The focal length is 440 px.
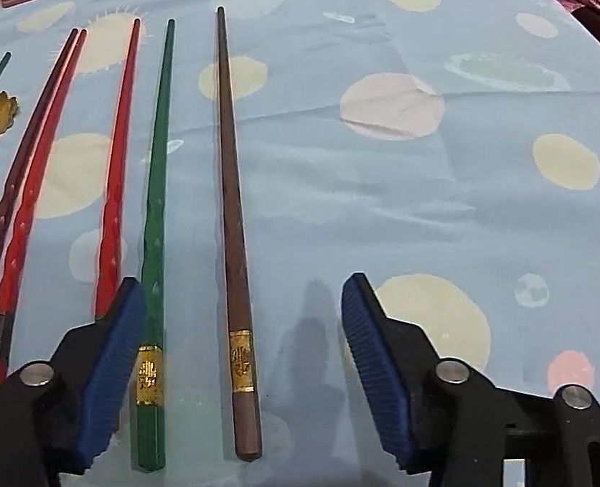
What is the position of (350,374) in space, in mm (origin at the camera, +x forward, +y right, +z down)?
(133, 16, 41)

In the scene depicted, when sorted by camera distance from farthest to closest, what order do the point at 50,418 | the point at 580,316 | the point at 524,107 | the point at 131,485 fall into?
the point at 524,107 > the point at 580,316 > the point at 131,485 > the point at 50,418

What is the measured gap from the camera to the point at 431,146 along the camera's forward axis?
0.588ft

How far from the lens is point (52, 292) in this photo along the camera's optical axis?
150mm

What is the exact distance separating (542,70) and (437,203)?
0.398 feet

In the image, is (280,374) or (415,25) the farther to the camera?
(415,25)

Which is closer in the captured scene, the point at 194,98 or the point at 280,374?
the point at 280,374

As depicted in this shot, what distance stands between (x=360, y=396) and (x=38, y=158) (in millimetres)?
172

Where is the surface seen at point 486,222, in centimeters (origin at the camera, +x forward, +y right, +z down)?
(15.9, 7.1, -0.6)

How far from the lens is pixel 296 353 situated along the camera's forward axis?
138 mm

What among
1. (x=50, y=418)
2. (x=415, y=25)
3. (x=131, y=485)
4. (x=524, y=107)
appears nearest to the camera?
(x=50, y=418)

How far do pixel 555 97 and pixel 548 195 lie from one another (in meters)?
0.070

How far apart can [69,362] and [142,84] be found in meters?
0.174

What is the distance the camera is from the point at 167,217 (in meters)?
0.166

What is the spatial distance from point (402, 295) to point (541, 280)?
0.177 ft

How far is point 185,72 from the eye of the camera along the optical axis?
21.3cm

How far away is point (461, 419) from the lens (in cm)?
7.1

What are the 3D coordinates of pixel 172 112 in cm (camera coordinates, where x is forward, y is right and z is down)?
(19.7, -6.0, -6.1)

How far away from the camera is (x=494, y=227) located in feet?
0.519

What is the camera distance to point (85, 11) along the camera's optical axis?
0.261 metres

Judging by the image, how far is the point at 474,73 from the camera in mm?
205

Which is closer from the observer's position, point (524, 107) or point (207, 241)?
point (207, 241)

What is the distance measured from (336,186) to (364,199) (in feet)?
0.042
